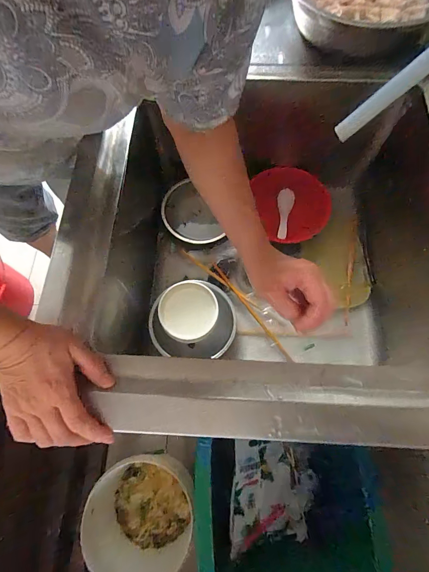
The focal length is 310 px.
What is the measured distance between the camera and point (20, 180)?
1.559 ft

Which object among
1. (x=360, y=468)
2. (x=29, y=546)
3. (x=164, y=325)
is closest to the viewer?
(x=164, y=325)

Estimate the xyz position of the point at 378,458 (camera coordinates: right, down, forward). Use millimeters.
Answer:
(347, 366, 649)

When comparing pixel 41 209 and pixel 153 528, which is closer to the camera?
pixel 41 209

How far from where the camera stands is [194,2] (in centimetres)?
21.2

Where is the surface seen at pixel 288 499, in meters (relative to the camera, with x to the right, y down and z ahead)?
(0.172, 0.496, 0.711)

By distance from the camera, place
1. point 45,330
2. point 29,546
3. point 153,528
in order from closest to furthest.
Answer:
1. point 45,330
2. point 29,546
3. point 153,528

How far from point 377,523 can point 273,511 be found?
21.0 cm

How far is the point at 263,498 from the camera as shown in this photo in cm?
68.8

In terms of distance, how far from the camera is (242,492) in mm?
662

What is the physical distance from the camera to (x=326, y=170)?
66.4cm

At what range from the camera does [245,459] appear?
0.674 m

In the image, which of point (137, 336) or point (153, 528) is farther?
point (153, 528)

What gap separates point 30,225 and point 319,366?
0.671 m

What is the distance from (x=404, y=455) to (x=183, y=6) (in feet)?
2.526

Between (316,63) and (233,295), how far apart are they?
18.13 inches

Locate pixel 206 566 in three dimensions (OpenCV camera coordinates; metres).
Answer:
(-0.015, 0.496, 0.542)

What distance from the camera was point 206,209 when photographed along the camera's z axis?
673mm

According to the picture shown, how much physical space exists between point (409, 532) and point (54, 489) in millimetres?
840

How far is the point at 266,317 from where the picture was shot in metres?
0.620

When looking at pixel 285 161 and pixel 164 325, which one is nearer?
pixel 164 325

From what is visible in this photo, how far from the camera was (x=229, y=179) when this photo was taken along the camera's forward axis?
389mm

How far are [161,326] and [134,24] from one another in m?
0.464
